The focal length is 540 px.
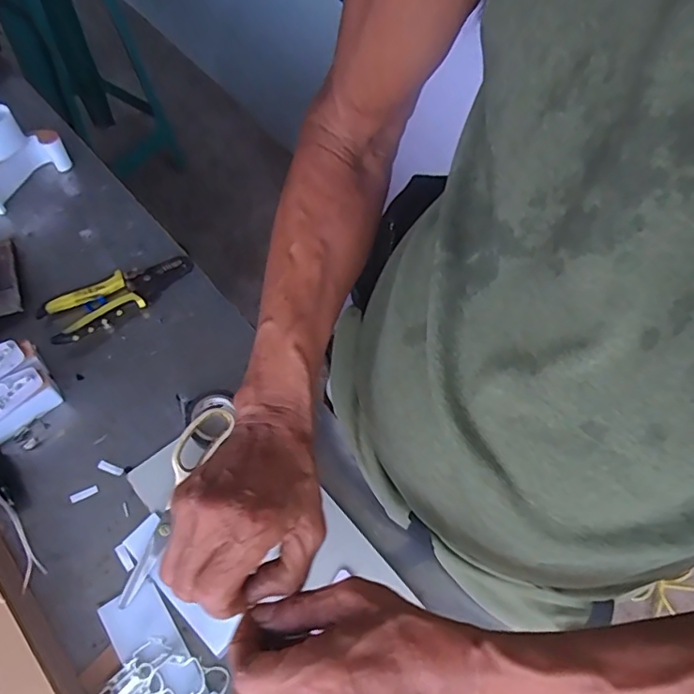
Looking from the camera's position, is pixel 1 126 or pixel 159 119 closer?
pixel 1 126

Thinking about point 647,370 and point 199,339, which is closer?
point 647,370

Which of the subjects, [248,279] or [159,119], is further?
[159,119]

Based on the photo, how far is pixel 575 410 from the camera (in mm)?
264

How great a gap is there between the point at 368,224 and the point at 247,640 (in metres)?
0.294

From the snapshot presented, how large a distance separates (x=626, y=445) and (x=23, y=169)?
724 millimetres

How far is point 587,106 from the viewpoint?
0.715 ft

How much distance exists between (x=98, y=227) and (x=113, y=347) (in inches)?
6.90

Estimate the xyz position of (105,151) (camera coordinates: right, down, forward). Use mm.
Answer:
(-780, -625, 1739)

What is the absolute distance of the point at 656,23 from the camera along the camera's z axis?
0.186 meters

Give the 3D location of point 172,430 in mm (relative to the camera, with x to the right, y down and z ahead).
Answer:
(-176, 85, 523)

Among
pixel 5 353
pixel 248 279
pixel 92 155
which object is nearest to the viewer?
pixel 5 353

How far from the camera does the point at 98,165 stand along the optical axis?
2.322 feet

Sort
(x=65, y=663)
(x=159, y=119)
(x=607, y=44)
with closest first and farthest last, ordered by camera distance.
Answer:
(x=607, y=44) → (x=65, y=663) → (x=159, y=119)

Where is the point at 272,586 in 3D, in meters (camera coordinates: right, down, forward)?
(-0.044, 0.142, 0.305)

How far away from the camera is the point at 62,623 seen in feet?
1.419

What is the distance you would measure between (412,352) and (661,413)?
140 millimetres

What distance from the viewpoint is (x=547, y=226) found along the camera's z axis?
0.257 meters

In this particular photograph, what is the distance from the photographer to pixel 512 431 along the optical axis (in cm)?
30.0

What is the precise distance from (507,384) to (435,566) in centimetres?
27.1

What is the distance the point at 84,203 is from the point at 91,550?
1.441ft

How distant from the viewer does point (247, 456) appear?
31.5cm

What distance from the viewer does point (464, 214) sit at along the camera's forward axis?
0.325 metres
